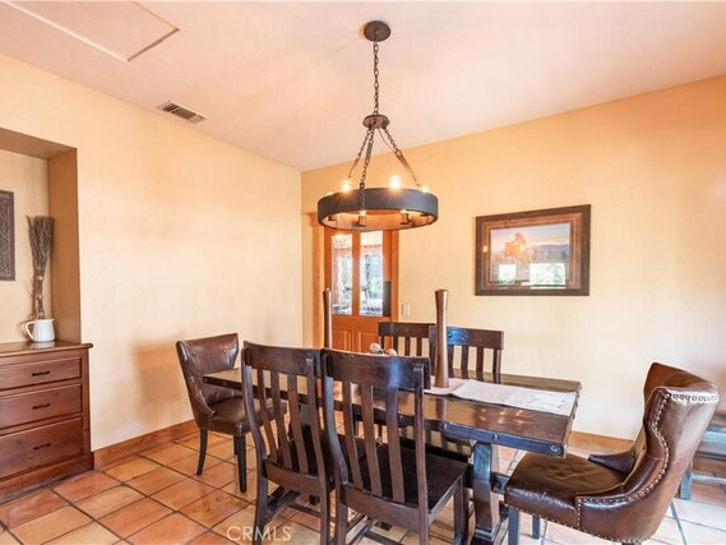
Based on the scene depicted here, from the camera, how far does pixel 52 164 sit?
9.75 ft

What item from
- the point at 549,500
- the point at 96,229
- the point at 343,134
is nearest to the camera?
the point at 549,500

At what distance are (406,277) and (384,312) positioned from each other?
1.70 ft

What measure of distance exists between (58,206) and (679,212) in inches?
189

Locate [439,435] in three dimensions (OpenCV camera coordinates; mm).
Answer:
(486, 1045, 2480)

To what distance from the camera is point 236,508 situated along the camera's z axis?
2.32 m

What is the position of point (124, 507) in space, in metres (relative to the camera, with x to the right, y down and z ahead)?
(-1.48, 1.46, 2.32)

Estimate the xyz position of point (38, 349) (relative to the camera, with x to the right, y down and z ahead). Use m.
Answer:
(-2.19, 0.52, 2.49)

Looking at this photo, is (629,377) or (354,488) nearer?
(354,488)

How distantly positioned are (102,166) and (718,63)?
4530mm

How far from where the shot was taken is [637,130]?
10.4 ft

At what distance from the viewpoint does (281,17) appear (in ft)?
6.91

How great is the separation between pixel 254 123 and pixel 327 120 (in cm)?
68

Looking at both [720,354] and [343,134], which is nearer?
[720,354]

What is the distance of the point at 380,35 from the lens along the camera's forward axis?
2251mm

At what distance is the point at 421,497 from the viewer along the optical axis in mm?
1504

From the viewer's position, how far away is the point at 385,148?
168 inches

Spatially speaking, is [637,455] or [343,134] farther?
[343,134]

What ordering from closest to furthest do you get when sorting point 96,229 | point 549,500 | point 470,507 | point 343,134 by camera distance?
point 549,500 → point 470,507 → point 96,229 → point 343,134

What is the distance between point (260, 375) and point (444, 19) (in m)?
2.14

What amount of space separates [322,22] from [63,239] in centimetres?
252

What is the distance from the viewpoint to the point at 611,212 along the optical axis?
324 cm

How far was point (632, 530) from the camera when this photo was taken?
149 centimetres
